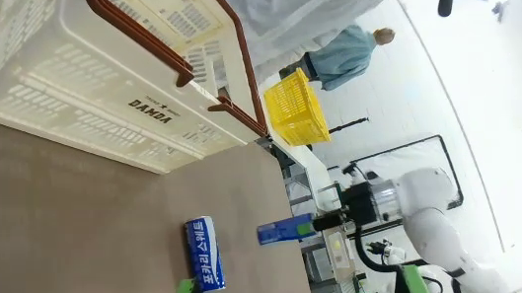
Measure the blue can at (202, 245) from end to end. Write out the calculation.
Actual size ≈ 12.7 cm
Edges: (197, 218), (211, 290)
Size in pixels = √((211 − 197)² + (290 − 218)²) = 73 px
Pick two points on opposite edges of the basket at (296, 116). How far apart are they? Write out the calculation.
Actual size ≈ 32.3 cm
Edges: (280, 83), (310, 143)
Size in pixels = √((310 − 280)² + (143 − 83)²) = 67 px
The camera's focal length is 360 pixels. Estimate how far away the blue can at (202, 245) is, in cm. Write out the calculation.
Distance = focal length × actual size / size in pixels = 360 × 12.7 / 73 = 62.6 cm
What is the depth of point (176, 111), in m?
0.415
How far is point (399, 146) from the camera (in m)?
4.212
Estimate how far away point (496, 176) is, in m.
3.713
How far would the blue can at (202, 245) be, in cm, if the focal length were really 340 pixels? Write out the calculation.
Distance = focal length × actual size / size in pixels = 340 × 12.7 / 73 = 59.2 cm
